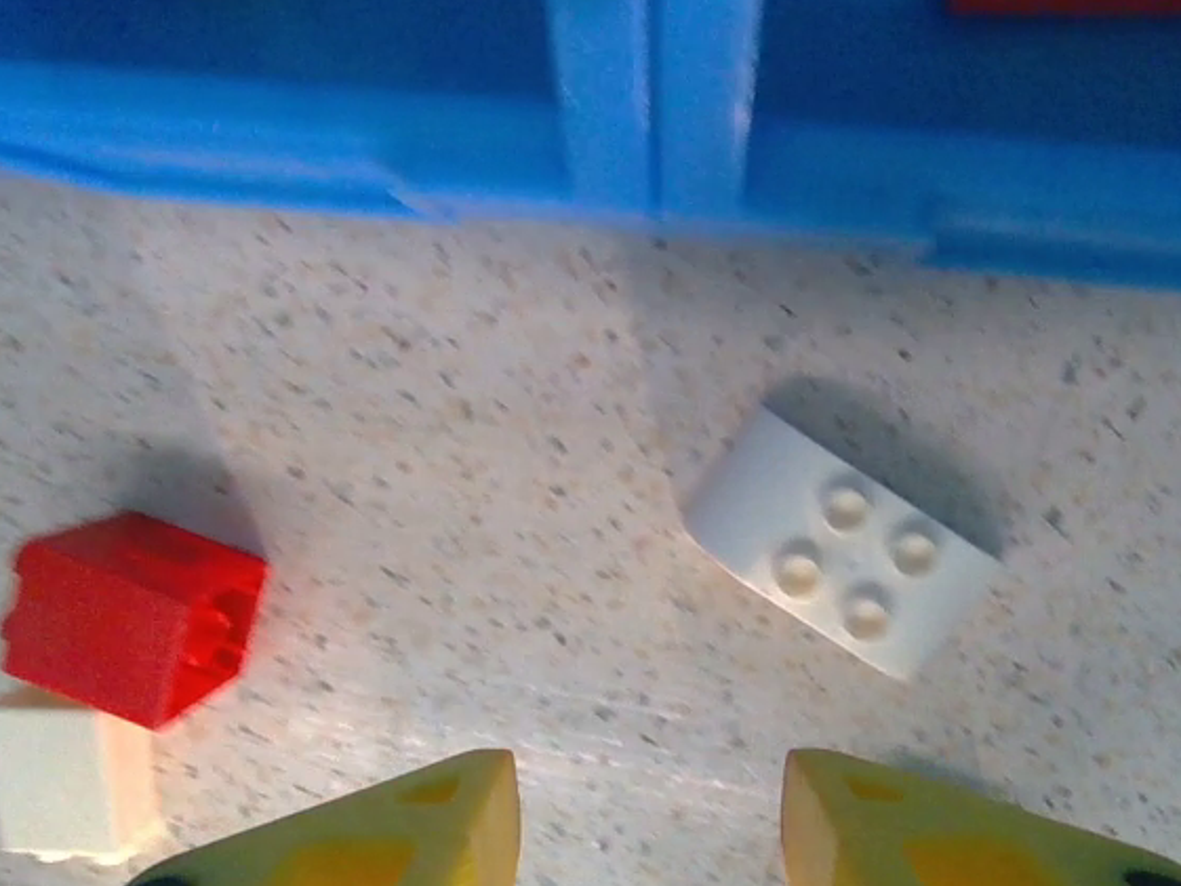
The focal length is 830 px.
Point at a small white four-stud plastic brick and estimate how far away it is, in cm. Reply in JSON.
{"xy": [845, 544], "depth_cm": 16.3}
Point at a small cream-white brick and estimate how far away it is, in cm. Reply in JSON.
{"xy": [66, 781], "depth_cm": 19.7}
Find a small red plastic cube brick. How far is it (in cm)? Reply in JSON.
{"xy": [135, 615], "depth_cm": 17.0}
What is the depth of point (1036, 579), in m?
0.181
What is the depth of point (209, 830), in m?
0.213
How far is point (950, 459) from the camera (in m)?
0.179
